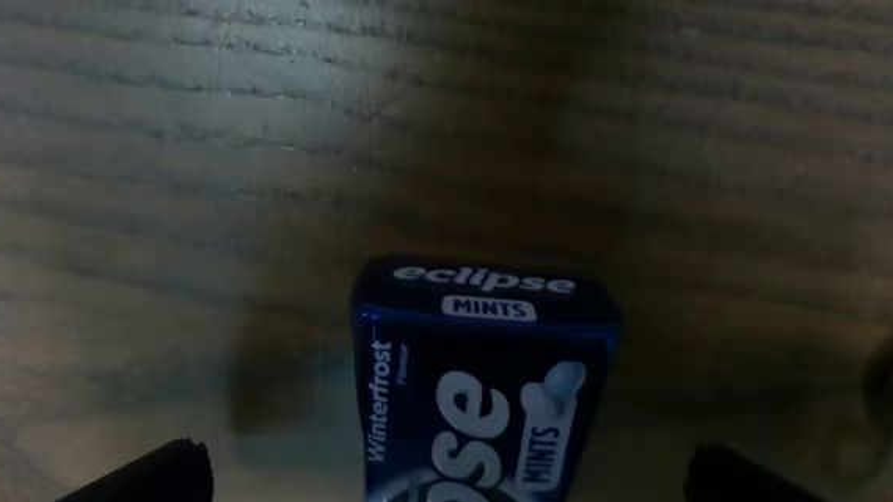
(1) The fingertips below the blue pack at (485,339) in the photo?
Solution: yes
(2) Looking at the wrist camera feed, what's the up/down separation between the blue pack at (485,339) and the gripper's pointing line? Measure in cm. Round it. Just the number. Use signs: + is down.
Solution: -3
